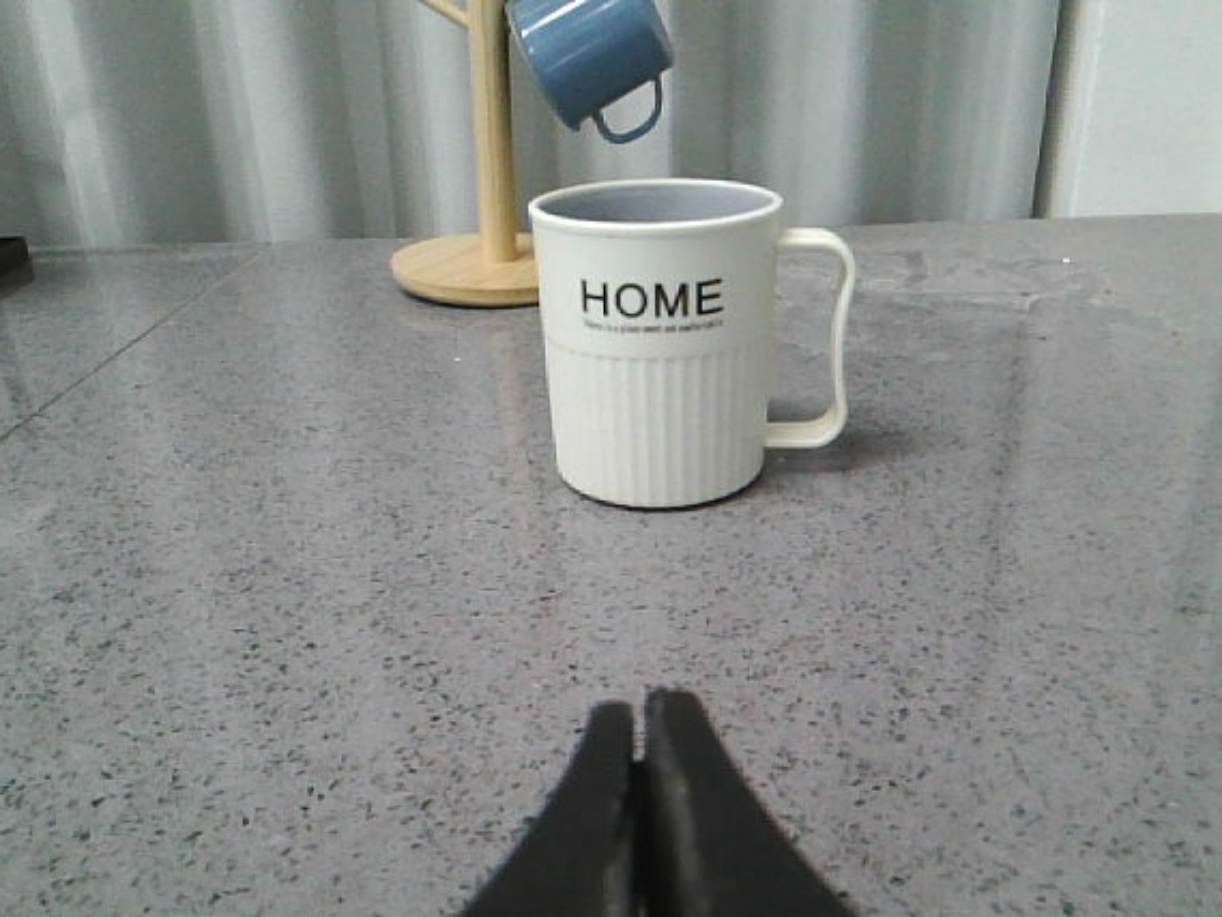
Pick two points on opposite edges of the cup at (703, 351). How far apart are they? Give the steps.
Physical span ≈ 11.0 cm
Edges: (685, 178), (719, 496)
Span in the image = √((719 - 685)² + (496 - 178)²) = 320 px
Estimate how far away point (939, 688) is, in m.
0.25
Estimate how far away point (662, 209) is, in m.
0.36
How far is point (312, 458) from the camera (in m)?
0.40
